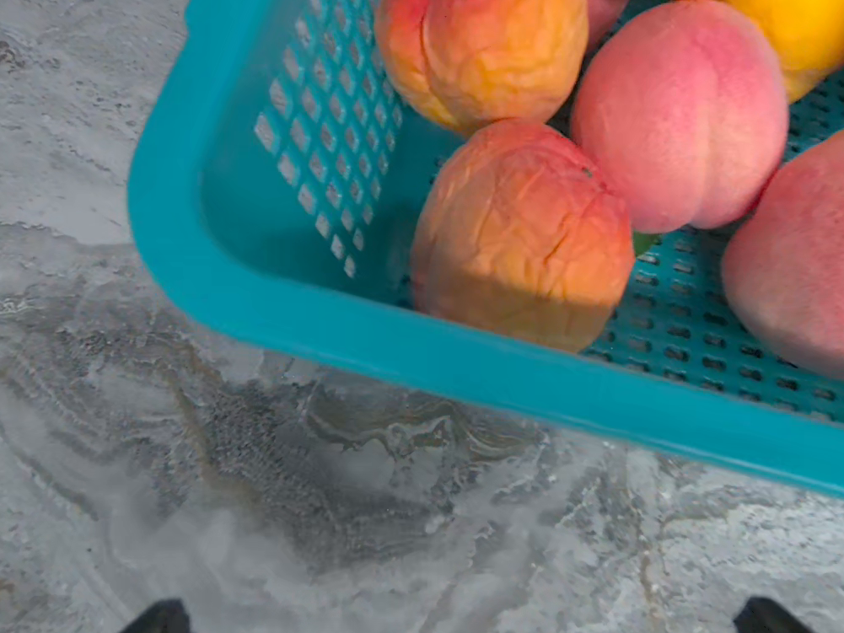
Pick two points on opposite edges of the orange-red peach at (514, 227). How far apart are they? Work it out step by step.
Physical size ≈ 6.4 cm
Opposite edges: (426, 202), (632, 261)
Size in the image = √((632 - 426)² + (261 - 202)²) = 214 px
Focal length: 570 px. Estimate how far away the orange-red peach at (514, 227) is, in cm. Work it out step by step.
Depth = focal length · physical size / size in the image = 570 · 6.4 / 214 = 17.0 cm
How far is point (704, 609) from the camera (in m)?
0.197
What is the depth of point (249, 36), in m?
0.129
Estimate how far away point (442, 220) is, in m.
0.170
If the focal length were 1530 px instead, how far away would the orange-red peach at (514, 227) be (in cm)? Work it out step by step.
Depth = focal length · physical size / size in the image = 1530 · 6.4 / 214 = 45.8 cm
